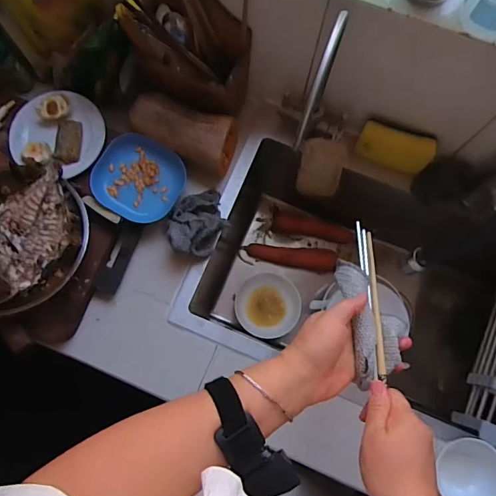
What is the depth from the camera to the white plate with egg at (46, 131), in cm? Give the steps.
Edge pixels: (8, 135), (106, 135)
Real size across the view ≈ 15.5 cm
Apparent size = 106 − 8 = 98 px
Focal length ≈ 420 px
Depth = focal length × real size ÷ apparent size = 420 × 15.5 ÷ 98 = 66.4 cm
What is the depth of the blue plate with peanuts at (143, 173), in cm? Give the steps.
Edge pixels: (100, 155), (176, 201)
Real size across the view ≈ 14.0 cm
Apparent size = √((176 − 100)² + (201 − 155)²) = 89 px
Depth = focal length × real size ÷ apparent size = 420 × 14.0 ÷ 89 = 66.1 cm
